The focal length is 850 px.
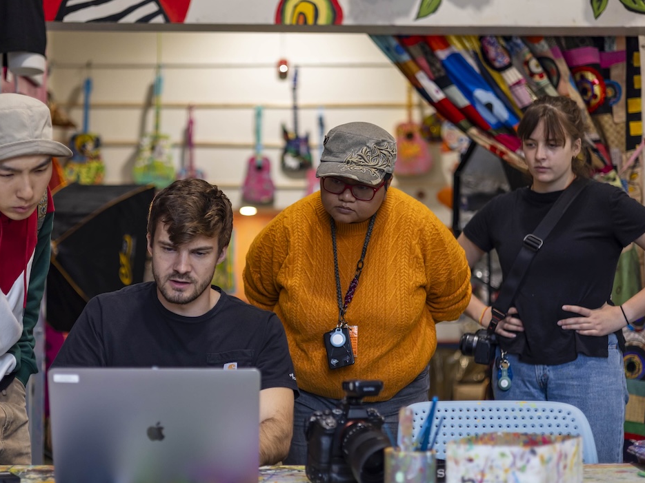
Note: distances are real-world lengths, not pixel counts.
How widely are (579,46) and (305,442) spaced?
2422 mm

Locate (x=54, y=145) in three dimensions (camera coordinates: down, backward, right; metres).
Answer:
(-0.23, -2.01, -0.64)

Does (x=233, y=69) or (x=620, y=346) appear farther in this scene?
(x=233, y=69)

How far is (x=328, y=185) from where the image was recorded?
238 centimetres

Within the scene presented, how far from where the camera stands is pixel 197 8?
3681mm

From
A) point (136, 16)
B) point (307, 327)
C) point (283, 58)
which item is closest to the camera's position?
point (307, 327)

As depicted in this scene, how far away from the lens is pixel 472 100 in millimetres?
3899

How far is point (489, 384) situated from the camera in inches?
121

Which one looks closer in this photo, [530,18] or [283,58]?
[530,18]

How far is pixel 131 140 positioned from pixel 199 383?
511 centimetres

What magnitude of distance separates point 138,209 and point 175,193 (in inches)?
88.8

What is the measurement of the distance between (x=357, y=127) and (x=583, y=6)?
1.84 m

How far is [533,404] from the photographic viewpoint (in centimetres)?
205

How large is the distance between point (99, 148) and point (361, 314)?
4274 millimetres

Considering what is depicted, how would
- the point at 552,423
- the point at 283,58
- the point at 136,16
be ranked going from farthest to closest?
1. the point at 283,58
2. the point at 136,16
3. the point at 552,423

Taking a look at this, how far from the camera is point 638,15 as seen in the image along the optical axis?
3.75m

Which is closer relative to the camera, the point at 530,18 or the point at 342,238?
the point at 342,238

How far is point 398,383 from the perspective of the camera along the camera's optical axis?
7.97ft

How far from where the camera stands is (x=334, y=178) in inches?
93.0

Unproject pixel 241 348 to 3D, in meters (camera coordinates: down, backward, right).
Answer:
(0.26, -2.06, -0.20)

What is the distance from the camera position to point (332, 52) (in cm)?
639

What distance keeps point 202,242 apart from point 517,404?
85cm

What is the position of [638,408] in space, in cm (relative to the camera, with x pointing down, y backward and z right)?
(74, -377, 139)
